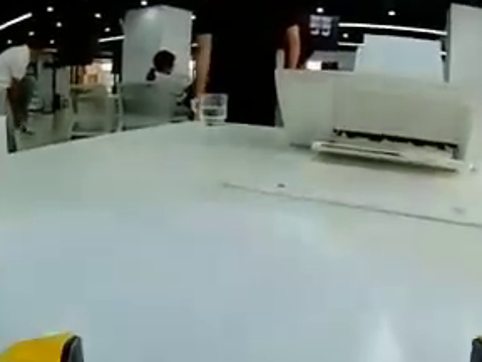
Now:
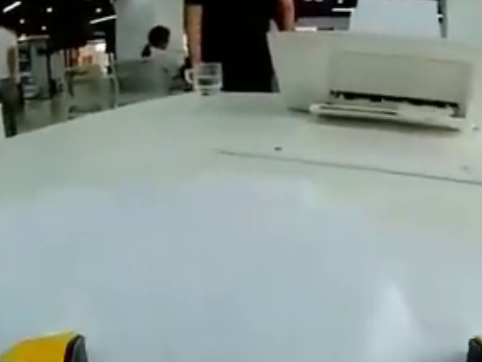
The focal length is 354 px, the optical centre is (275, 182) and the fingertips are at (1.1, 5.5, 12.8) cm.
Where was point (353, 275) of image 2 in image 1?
[349, 309]
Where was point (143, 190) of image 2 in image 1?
[148, 218]
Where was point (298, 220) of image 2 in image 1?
[298, 255]
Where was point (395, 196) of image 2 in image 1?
[392, 236]
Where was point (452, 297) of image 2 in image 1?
[444, 329]
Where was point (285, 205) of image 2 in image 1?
[284, 238]
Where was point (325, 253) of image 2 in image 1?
[323, 288]
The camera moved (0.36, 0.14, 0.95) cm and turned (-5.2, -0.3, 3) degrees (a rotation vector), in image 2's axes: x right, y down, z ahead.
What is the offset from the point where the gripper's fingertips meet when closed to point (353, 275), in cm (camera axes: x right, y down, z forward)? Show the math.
Same point in image 1: (349, 309)
Lens distortion: small
With the camera's turn undone = (349, 309) rotated by (5.2, 0.3, -3) degrees = (354, 270)
Disparity in y = 270 - 275 = -5 px, too small to triangulate
Depth by eye: about 16.2 cm
Right of the camera: about 3.8 cm
Down from the camera: about 4.4 cm
Offset = (right, down, depth) - fingertips = (3.8, 4.4, 16.2) - (1.1, 5.5, 12.8) = (2.7, -1.1, 3.4) cm
Between the fingers? no
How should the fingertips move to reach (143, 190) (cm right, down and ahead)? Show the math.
Same point in image 1: (148, 218)
Lens distortion: small
With the camera's turn undone = (148, 218) rotated by (5.2, 0.3, -3) degrees = (152, 192)
Disparity in x = 152 - 143 = 9 px, too small to triangulate
Depth by eye: about 26.8 cm
Right of the camera: about -10.5 cm
Down from the camera: about 0.6 cm
Offset = (right, down, depth) - fingertips = (-10.5, 0.6, 26.8) - (1.1, 5.5, 12.8) = (-11.6, -4.9, 14.0) cm
Between the fingers? no
